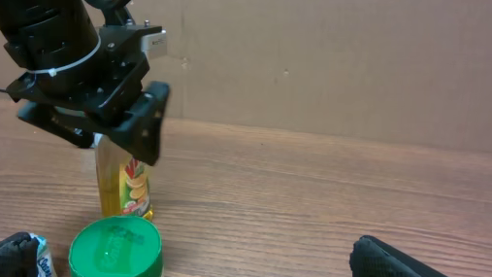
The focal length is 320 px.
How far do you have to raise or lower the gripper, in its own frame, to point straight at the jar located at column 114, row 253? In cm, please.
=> down by 9.3
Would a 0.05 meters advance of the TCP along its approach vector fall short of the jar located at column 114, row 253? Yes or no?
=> yes
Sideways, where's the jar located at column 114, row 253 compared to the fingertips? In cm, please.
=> left by 6.1
